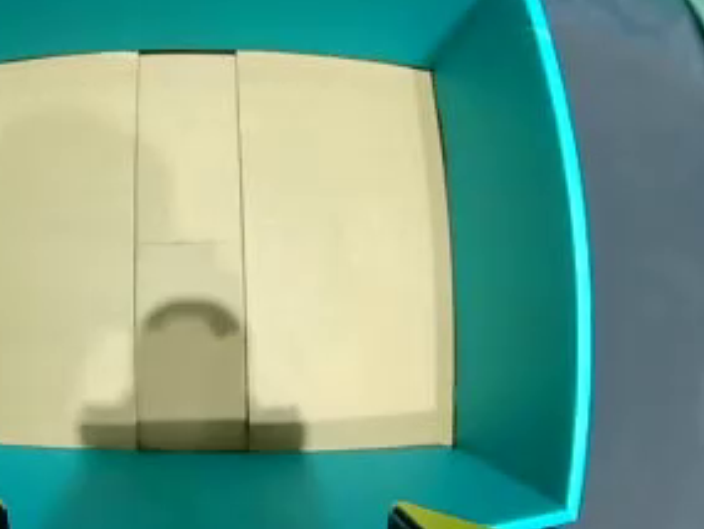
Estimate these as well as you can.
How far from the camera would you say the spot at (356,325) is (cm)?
The spot at (356,325) appears at a camera distance of 33.7 cm.

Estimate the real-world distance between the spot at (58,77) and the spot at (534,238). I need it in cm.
Taking depth into account, the spot at (58,77) and the spot at (534,238) are 31.2 cm apart.

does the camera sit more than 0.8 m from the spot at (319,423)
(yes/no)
no

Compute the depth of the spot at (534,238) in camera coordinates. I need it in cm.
The spot at (534,238) lies at roughly 26.8 cm from the camera.

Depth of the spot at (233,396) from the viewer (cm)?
The distance from the camera to the spot at (233,396) is 31.0 cm.

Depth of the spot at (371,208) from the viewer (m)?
In this image, the depth of the spot at (371,208) is roughly 0.348 m.

